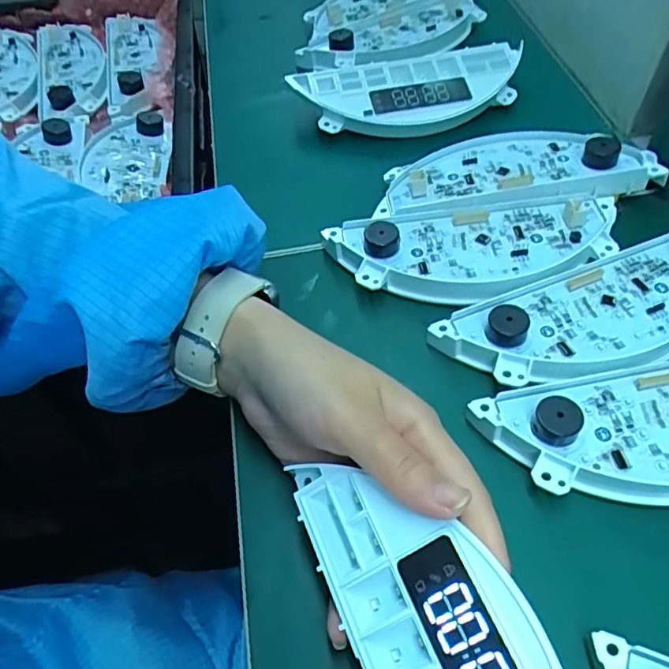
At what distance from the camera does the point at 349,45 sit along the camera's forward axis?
506 mm

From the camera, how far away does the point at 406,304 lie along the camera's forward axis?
13.27 inches

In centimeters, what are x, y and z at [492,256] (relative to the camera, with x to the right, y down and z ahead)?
(9.4, -4.6, 34.0)

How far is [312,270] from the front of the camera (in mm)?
363

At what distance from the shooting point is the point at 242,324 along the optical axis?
10.28 inches

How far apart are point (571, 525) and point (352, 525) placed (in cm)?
10.5

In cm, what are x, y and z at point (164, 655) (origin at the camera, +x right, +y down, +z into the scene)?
(-10.7, 20.1, 35.8)

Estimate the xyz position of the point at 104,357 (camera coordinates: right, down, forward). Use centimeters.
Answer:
(-9.8, 1.0, 24.3)

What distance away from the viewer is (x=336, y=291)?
1.154 ft

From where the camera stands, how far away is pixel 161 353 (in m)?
0.263

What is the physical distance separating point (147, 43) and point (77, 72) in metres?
0.082

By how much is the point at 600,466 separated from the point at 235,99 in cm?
47.5

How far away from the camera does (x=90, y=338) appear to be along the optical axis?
9.47 inches

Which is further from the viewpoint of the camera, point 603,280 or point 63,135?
point 63,135

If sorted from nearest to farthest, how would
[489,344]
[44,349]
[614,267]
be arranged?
[44,349] → [489,344] → [614,267]

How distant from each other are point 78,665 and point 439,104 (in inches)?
18.20

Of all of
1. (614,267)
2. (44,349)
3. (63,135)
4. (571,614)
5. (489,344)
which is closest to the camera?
(571,614)

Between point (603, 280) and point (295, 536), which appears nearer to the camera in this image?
point (295, 536)

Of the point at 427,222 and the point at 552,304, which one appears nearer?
the point at 552,304

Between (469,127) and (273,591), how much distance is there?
374 mm

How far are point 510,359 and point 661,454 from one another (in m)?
0.080

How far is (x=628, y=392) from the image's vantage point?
0.924ft

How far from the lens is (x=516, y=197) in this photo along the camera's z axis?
14.40 inches
